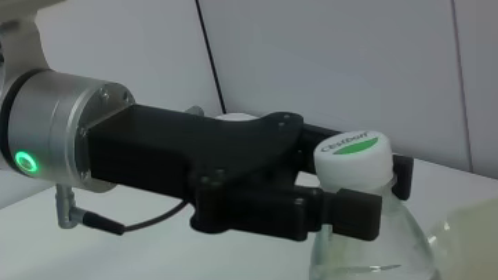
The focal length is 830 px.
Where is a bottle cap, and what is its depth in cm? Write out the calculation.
Location: (355, 160)
Endpoints: (314, 162), (392, 159)
Span in pixels = √((392 - 314)² + (162 - 159)²) = 78 px
True span ≈ 3.1 cm
Depth = focal length · true span / span in pixels = 830 · 3.1 / 78 = 33.0 cm
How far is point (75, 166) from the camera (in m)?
0.380
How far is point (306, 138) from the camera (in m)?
0.367
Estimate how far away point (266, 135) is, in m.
0.364
